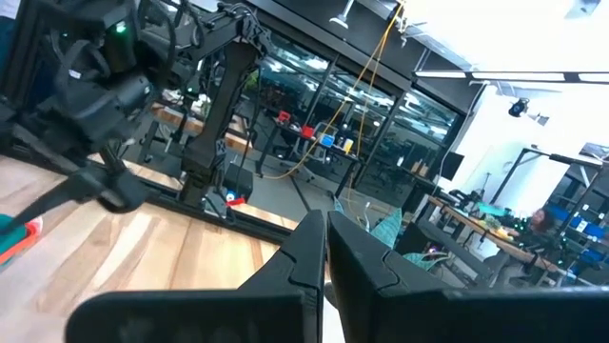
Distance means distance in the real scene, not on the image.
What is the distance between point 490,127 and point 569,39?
73.75 inches

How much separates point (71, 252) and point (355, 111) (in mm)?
4646

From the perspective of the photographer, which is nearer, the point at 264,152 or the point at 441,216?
the point at 441,216

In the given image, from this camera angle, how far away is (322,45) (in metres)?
4.560

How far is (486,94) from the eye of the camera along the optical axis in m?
4.602

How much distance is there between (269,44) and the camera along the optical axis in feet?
1.913

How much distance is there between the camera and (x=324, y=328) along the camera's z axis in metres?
0.468

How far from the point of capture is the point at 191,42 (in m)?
0.384

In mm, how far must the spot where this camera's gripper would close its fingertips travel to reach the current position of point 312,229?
22

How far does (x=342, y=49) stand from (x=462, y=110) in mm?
2162

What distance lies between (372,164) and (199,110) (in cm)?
370.5

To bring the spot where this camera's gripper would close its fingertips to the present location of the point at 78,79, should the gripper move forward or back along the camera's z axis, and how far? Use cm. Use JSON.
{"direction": "forward", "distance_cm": 17.8}

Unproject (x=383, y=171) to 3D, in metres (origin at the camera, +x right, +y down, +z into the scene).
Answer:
(1.315, 0.030, 5.035)

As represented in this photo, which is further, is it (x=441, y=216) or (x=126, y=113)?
(x=441, y=216)

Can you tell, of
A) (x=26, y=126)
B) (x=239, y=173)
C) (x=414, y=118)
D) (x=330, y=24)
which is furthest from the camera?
(x=414, y=118)

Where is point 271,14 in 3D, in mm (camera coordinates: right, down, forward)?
(-445, -2202, 4412)

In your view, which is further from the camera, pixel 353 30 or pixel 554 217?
pixel 353 30

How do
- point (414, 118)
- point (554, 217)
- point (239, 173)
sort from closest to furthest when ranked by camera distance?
point (239, 173)
point (554, 217)
point (414, 118)

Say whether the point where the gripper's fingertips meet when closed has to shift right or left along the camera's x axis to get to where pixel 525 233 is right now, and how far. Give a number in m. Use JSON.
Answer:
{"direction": "right", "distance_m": 2.176}

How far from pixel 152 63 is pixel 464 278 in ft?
11.890

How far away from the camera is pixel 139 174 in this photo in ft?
2.350

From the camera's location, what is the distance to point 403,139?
16.297 ft

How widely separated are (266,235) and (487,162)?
4795mm

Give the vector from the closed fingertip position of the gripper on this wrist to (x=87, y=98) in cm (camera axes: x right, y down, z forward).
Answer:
(-21.0, -8.3, 17.4)

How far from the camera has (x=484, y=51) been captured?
3.926m

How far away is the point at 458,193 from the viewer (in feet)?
12.025

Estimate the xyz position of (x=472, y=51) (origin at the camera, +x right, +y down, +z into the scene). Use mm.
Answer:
(2271, -1567, 4118)
